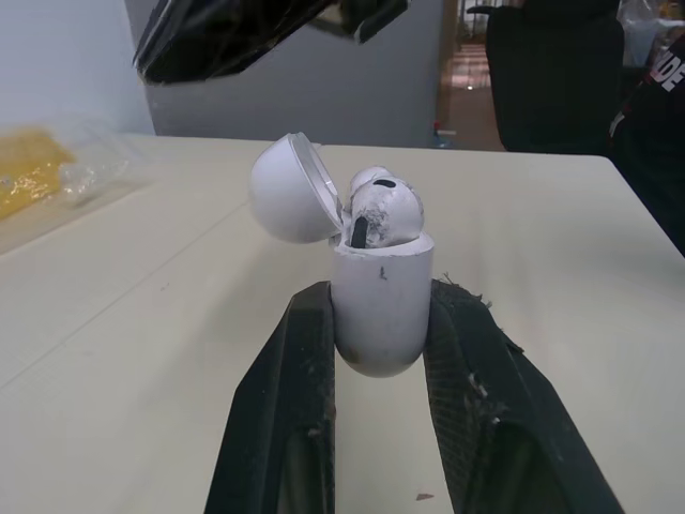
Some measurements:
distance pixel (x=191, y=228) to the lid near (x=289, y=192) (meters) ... 0.350
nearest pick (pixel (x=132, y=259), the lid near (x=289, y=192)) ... lid near (x=289, y=192)
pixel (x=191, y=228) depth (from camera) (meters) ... 0.405
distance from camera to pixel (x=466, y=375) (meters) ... 0.065
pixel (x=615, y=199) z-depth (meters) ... 0.406
